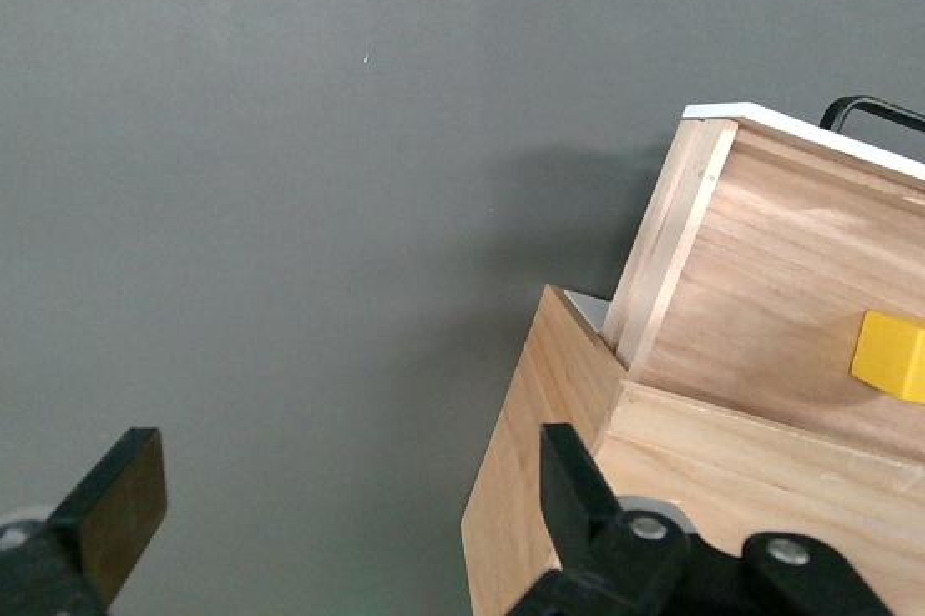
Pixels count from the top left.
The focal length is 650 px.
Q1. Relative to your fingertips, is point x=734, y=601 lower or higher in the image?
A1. lower

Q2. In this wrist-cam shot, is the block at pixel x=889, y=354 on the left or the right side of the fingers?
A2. right

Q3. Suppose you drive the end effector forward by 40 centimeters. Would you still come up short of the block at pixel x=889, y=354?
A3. no

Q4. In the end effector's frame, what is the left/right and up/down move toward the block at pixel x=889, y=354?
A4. 34.2 centimeters right / 4.9 centimeters down

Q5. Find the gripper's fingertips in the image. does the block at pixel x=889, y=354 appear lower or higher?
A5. higher

